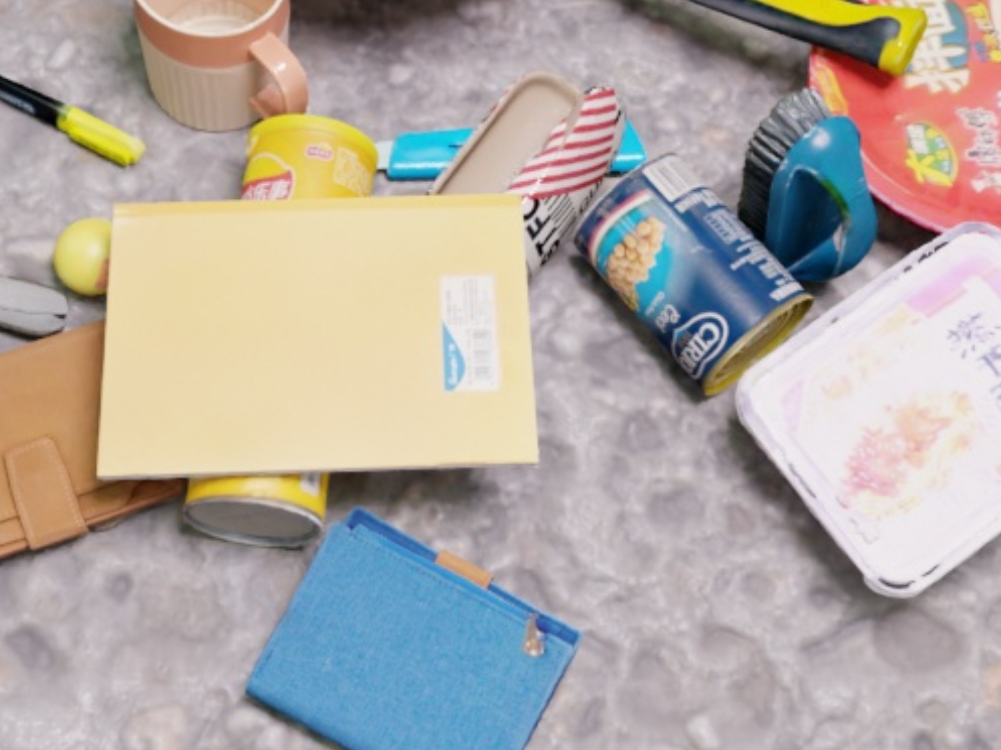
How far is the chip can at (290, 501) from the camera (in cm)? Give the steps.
Opposite edges: (323, 115), (244, 545)
True size parallel to the image plane ≈ 22.3 cm
Size in the image = √((323 - 244)² + (545 - 115)²) = 437 px
Focal length ≈ 1850 px
Distance = focal length · true size / size in the image = 1850 · 22.3 / 437 = 94.4 cm
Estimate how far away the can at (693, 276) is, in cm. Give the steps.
Opposite edges: (614, 183), (765, 355)
True size parallel to the image plane ≈ 12.1 cm
Size in the image = √((765 - 614)² + (355 - 183)²) = 229 px
Distance = focal length · true size / size in the image = 1850 · 12.1 / 229 = 97.8 cm
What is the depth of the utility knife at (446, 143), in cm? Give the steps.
Opposite edges: (379, 158), (646, 146)
True size parallel to the image plane ≈ 14.9 cm
Size in the image = √((646 - 379)² + (158 - 146)²) = 267 px
Distance = focal length · true size / size in the image = 1850 · 14.9 / 267 = 103.2 cm
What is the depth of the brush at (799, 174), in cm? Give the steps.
Opposite edges: (806, 87), (806, 284)
True size parallel to the image plane ≈ 10.2 cm
Size in the image = 284 - 87 = 197 px
Distance = focal length · true size / size in the image = 1850 · 10.2 / 197 = 95.8 cm
